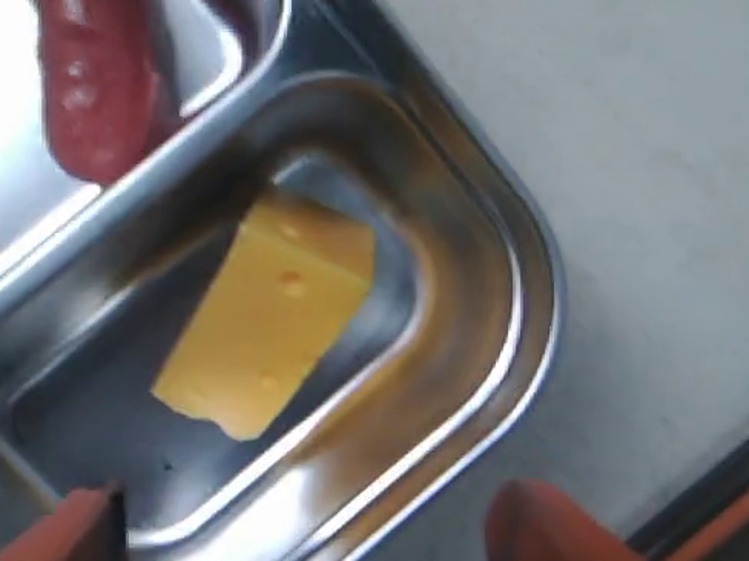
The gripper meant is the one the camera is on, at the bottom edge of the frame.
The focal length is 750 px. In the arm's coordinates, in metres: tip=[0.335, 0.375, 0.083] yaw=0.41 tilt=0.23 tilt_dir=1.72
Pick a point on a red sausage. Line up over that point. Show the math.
Red sausage: at (108, 103)
Going straight down, the gripper lands at: (295, 404)
Gap right in the image ≈ -0.046 m
Gap up in the image ≈ 0.077 m
Image right, in the arm's axes = (cos(yaw), sin(yaw)) = (cos(0.41), sin(0.41)) = (0.917, 0.399)
Image up, in the arm's axes = (-sin(yaw), cos(yaw)) = (-0.399, 0.917)
Move = gap right · image right + gap up · image up = -0.046 · (0.917, 0.399) + 0.077 · (-0.399, 0.917) = (-0.073, 0.052) m
New position = tip + move = (0.335, 0.375) + (-0.073, 0.052) = (0.262, 0.427) m
Distance to move = √((-0.073)² + 0.052²) = 0.090 m
Lined up before moving (within 0.02 m)? 0.090 ≥ 0.02, so no
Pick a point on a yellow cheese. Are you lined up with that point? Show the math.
Yellow cheese: at (292, 282)
Going straight down, the gripper lands at: (295, 404)
Gap right in the image ≈ -0.003 m
Gap up in the image ≈ 0.036 m
Image right, in the arm's axes = (cos(yaw), sin(yaw)) = (cos(0.41), sin(0.41)) = (0.917, 0.399)
Image up, in the arm's axes = (-sin(yaw), cos(yaw)) = (-0.399, 0.917)
Move = gap right · image right + gap up · image up = -0.003 · (0.917, 0.399) + 0.036 · (-0.399, 0.917) = (-0.017, 0.032) m
New position = tip + move = (0.335, 0.375) + (-0.017, 0.032) = (0.318, 0.407) m
Distance to move = √((-0.017)² + 0.032²) = 0.036 m
Lined up (within 0.02 m)? 0.036 ≥ 0.02, so no
